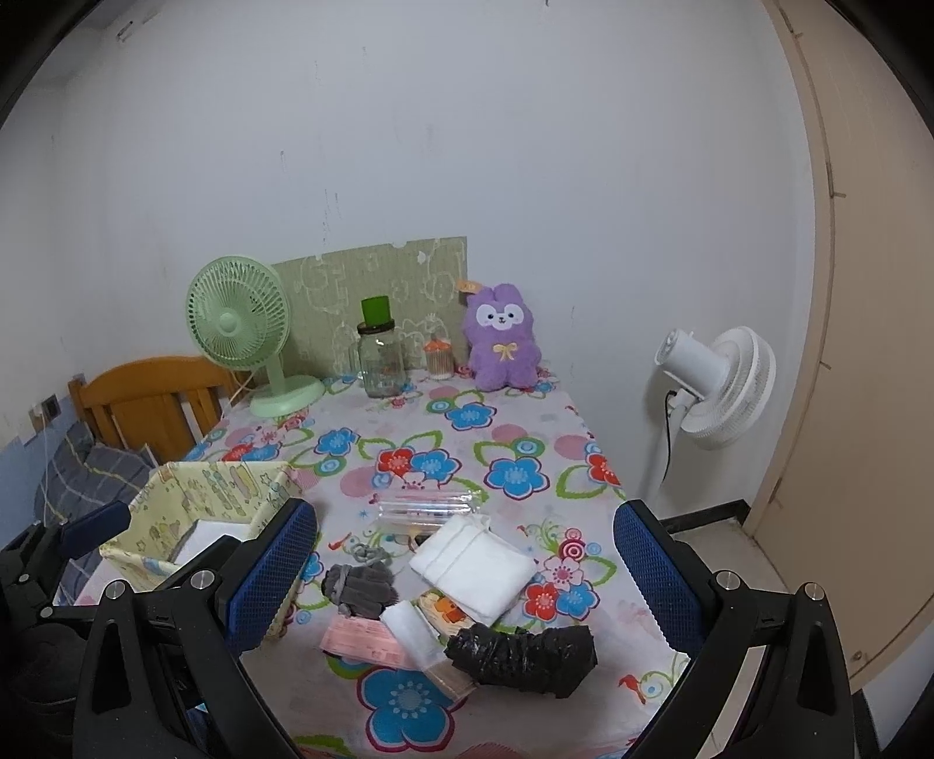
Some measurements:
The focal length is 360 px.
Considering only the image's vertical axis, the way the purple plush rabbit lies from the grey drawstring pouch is up.
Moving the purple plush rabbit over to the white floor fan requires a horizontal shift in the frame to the right.
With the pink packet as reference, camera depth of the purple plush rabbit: farther.
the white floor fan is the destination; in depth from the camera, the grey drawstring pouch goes farther
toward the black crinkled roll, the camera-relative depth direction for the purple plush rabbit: closer
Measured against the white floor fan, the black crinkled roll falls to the left in the image.
